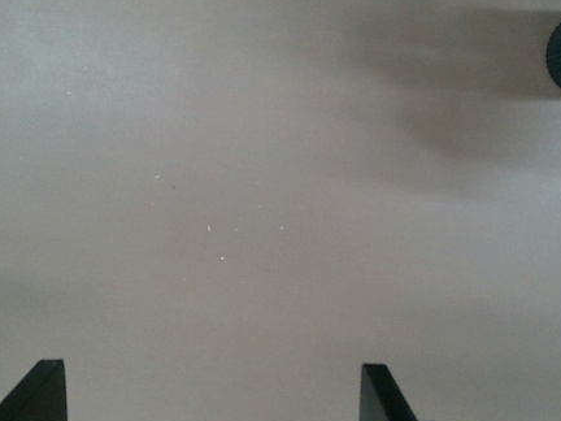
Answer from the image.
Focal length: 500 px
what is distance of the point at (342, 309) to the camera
595 mm.
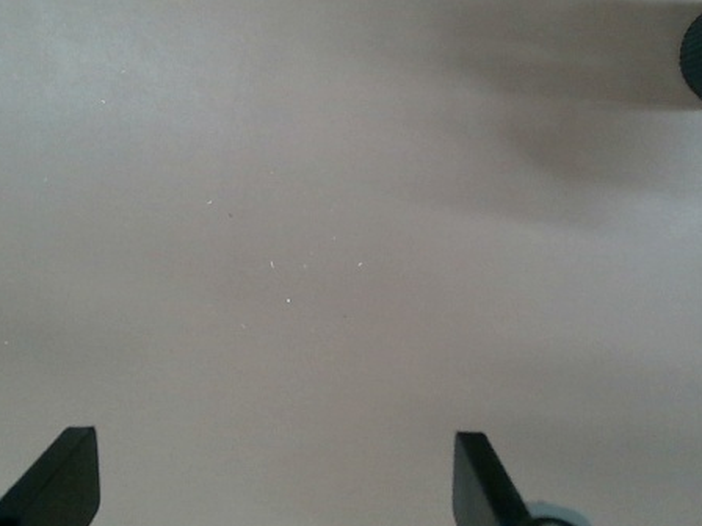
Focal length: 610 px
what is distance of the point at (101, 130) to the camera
570 mm.
